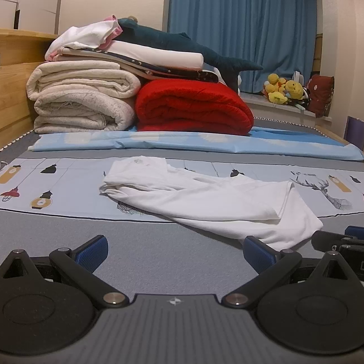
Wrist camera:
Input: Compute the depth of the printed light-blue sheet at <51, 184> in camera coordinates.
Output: 525mm
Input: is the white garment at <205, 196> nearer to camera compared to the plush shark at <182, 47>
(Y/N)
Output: Y
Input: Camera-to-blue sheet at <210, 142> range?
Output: 852mm
